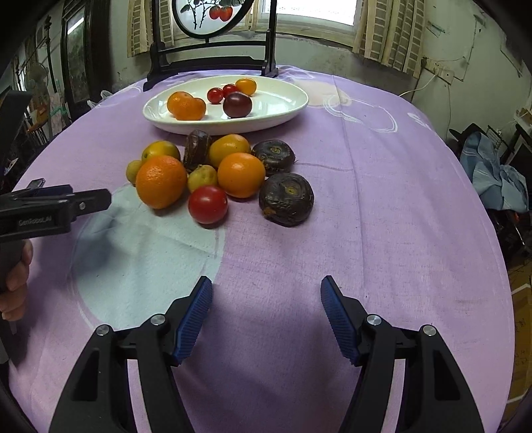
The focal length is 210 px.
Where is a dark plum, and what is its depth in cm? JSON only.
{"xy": [237, 105], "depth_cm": 22.8}
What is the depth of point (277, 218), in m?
0.152
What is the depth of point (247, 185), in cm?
15.8
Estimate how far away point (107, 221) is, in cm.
15.1
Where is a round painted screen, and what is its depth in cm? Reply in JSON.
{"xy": [213, 63], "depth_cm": 40.3}
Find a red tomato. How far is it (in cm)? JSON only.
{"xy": [208, 204], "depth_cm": 14.1}
